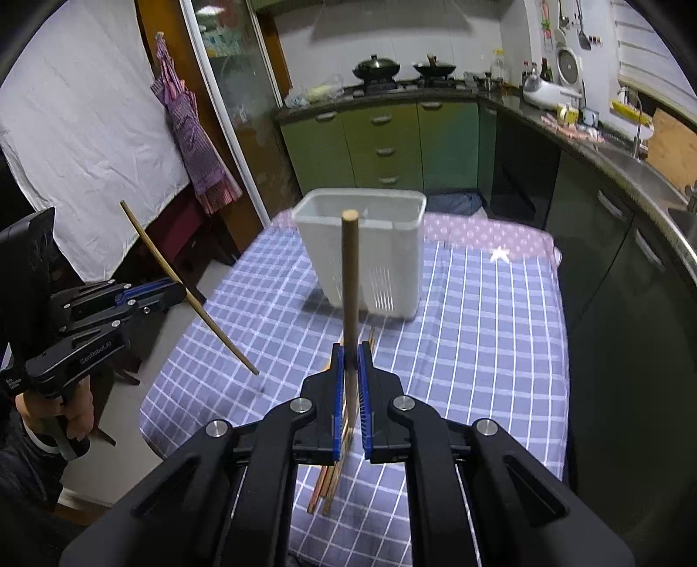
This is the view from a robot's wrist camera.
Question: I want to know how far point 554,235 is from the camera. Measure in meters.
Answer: about 0.797 meters

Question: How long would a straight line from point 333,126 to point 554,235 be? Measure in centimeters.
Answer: about 137.4 centimeters

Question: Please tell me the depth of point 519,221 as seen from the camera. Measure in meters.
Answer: about 1.108 meters

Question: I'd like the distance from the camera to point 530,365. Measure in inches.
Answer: about 10.6 inches

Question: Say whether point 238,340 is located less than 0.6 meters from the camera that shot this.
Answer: yes

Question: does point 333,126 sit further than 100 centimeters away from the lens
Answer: yes

